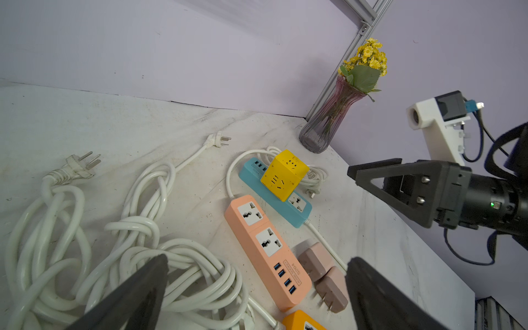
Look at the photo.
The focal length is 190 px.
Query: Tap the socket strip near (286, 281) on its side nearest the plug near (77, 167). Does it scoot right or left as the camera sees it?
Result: right
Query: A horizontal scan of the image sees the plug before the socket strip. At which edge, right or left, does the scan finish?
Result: right
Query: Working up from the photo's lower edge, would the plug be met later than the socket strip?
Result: yes
